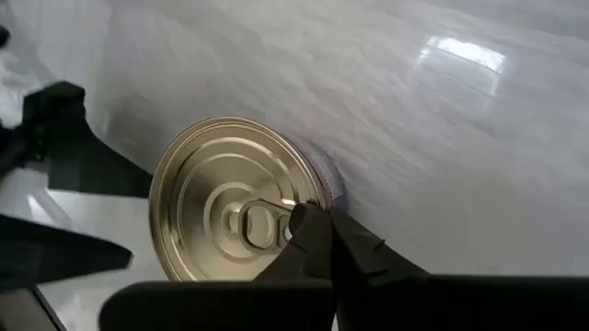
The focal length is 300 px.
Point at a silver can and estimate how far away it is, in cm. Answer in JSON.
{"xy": [237, 171], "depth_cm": 12.5}
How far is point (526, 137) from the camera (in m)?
0.112
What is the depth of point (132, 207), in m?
0.233
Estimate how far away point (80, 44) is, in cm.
25.5
